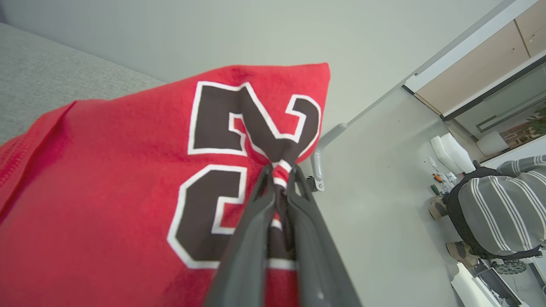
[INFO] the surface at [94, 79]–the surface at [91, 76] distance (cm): 0.5
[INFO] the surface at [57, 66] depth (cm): 20.3
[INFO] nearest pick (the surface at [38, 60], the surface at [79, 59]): surface at [38, 60]
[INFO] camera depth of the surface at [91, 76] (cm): 21.7
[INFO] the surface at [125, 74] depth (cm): 24.7
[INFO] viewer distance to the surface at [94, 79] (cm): 21.8
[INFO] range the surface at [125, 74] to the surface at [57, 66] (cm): 6.2
